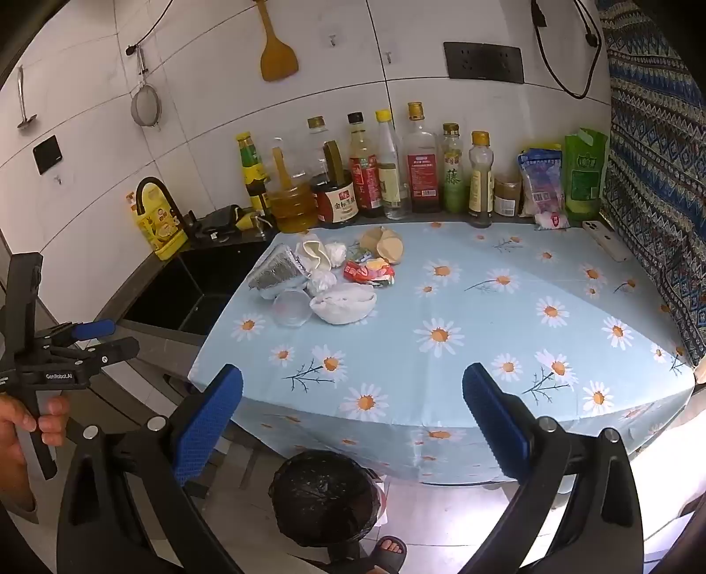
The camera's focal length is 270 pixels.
**Question:** Depth estimate for pixel (355, 235), please. Answer in centimetres. Answer in JSON.
**Answer:** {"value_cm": 57.7}

**Question:** How far from the camera would you say pixel (494, 467) is? Answer in centimetres. Answer in JSON.
**Answer:** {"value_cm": 36.8}

**Question:** Camera-to-pixel (416, 159) range? Answer in centimetres. Answer in JSON.
**Answer:** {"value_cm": 50.6}

**Question:** I need to know which of pixel (282, 477) and pixel (216, 500) is farther from the camera. Answer in JSON.
**Answer:** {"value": "pixel (216, 500)"}

**Question:** Seen from the camera, which is farther off, pixel (466, 232) or pixel (142, 271)? Answer in JSON.
**Answer:** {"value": "pixel (142, 271)"}

**Question:** Determine the distance from pixel (416, 159) to pixel (355, 235). Answer in centimetres. Answer in JSON.
**Answer:** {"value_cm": 21.2}

**Question:** Give an estimate of the distance between pixel (282, 477) and pixel (142, 271). Answer in centimetres. Answer in JSON.
**Answer:** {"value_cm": 73.0}

